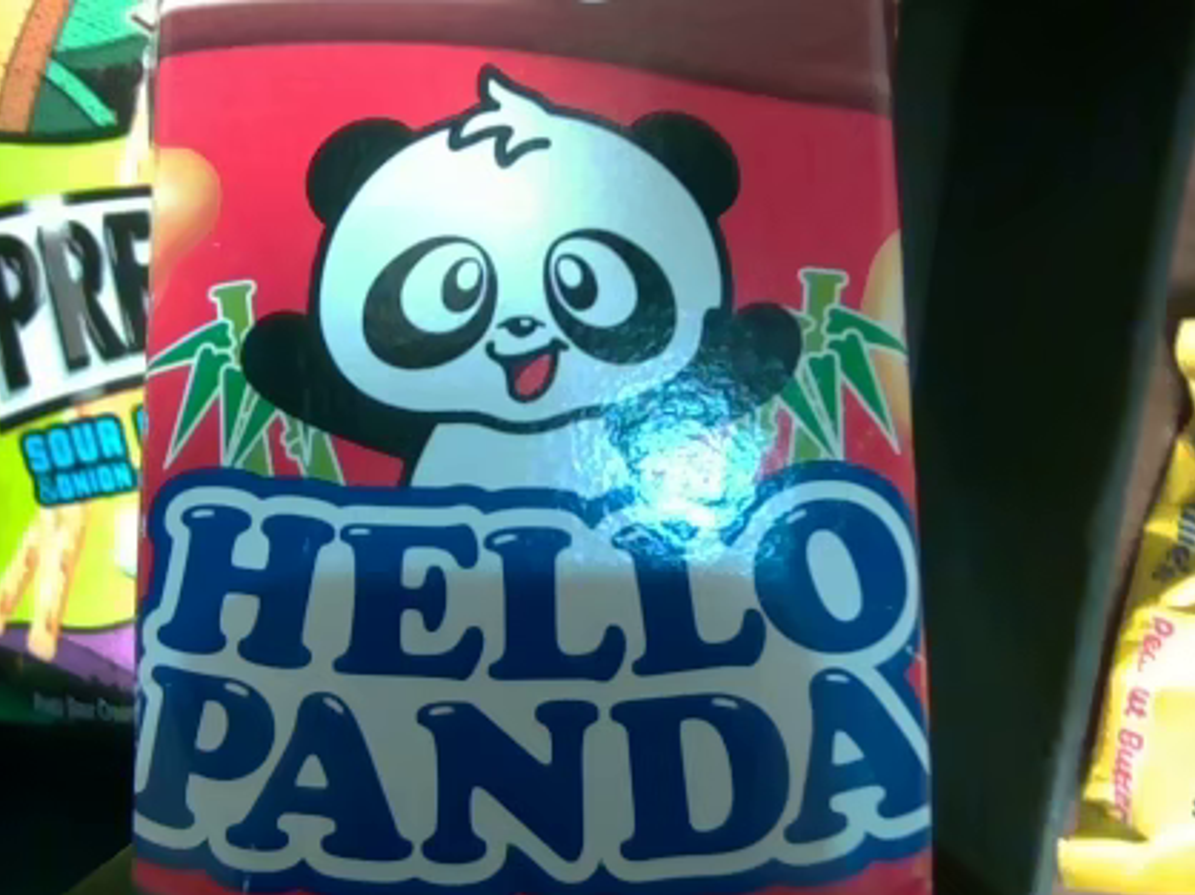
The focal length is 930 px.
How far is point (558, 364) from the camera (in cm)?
6.2
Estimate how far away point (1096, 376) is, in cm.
12.7
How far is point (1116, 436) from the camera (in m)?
0.122
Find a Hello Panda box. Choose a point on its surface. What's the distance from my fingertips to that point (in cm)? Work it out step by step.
Where the fingertips would meet: pixel (515, 851), depth ≈ 9.5 cm
Hello Panda box: pixel (530, 787), depth ≈ 5.9 cm
Forward = object depth - fingertip depth = 5.9 - 9.5 = -3.6 cm
Right of the fingertips ≈ 0.1 cm
Down from the fingertips ≈ -1.7 cm
Total distance = sqrt(forward^2 + right^2 + down^2) = sqrt((-3.6)^2 + 0.1^2 + (-1.7)^2) = 4.0 cm
